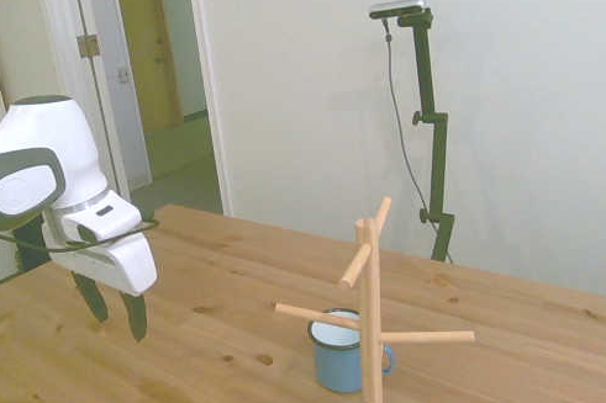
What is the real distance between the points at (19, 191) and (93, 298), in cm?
26.0
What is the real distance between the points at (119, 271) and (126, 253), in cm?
3.6
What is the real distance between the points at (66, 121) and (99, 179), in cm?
8.8
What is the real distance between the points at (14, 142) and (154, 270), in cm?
22.8
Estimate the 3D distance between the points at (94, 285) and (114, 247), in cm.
16.6
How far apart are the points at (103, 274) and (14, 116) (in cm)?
22.9
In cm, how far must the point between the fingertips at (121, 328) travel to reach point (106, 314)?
4.1
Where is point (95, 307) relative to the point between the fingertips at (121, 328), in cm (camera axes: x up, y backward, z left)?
2.7, -1.1, 4.1
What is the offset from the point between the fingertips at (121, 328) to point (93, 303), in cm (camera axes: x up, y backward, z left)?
3.4, -0.7, 4.3
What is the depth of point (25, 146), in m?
0.54
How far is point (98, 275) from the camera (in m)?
0.64
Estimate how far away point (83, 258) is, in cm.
65.0
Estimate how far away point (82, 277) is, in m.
0.69
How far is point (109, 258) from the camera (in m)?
0.61
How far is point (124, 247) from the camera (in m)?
0.59
